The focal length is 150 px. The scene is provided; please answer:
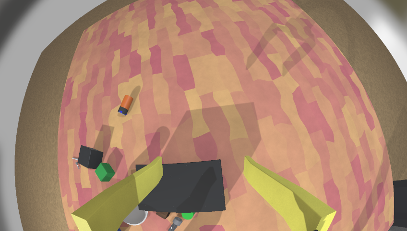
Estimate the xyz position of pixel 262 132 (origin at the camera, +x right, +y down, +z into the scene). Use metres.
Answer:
(0.128, 0.039, 0.314)

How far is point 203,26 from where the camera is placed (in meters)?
0.453

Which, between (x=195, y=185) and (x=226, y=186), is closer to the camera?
(x=195, y=185)

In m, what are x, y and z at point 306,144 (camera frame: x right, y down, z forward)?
(0.240, 0.066, 0.290)

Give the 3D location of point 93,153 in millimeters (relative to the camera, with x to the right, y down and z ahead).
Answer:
(-278, 96, 303)

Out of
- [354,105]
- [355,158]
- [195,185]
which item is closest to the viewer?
[195,185]

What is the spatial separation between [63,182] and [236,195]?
1.827 ft

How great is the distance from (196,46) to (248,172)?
1.278 feet

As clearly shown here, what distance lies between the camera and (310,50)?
37.7 centimetres

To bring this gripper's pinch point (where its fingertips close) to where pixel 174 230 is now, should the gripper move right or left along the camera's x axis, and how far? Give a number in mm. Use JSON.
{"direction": "left", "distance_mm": 62}

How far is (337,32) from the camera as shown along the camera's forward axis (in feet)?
4.590

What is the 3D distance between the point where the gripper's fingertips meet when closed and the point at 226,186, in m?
0.161

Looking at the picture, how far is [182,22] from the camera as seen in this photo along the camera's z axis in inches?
18.71

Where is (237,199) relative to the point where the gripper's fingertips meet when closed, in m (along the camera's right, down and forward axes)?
(0.071, 0.116, 0.112)

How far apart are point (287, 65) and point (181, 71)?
0.296 meters

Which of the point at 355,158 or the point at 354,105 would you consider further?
the point at 354,105

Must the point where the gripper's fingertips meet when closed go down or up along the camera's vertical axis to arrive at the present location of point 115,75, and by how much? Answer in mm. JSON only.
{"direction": "up", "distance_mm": 189}

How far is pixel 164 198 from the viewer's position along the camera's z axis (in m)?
0.212

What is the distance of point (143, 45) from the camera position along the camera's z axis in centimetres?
45.8

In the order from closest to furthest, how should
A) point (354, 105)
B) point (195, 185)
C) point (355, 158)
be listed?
point (195, 185), point (355, 158), point (354, 105)

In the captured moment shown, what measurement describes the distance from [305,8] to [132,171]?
2949 mm

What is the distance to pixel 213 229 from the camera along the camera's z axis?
0.255 meters

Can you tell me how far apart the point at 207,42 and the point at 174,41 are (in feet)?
0.368

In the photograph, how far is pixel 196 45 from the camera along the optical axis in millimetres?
424

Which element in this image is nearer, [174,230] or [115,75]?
[174,230]

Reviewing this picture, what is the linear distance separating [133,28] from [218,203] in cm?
66.1

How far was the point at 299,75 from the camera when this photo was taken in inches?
13.84
